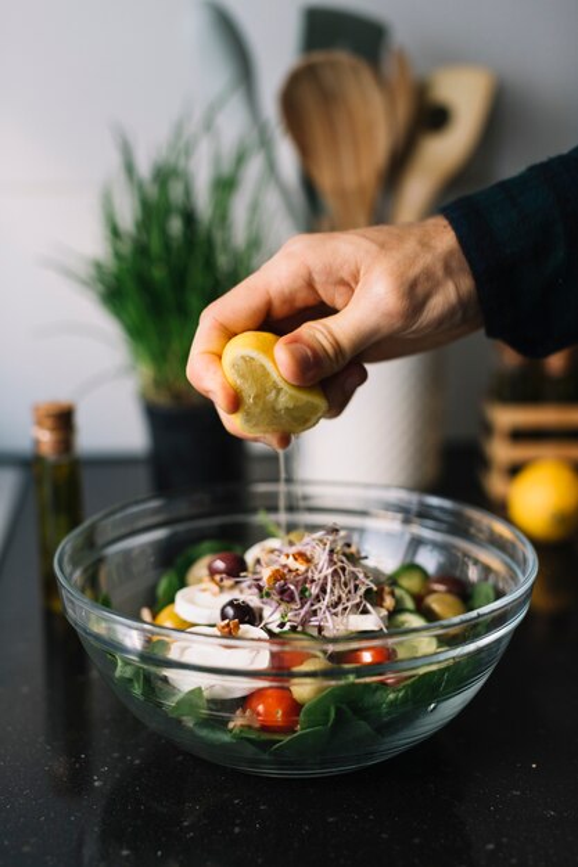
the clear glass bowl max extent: 22.2 centimetres
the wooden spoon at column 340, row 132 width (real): 7.2 centimetres
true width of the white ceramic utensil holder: 8.8 centimetres
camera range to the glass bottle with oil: 93.0 centimetres
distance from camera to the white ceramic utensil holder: 109.7 centimetres
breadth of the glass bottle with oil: 2.8 centimetres
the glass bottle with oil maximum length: 13.1 centimetres
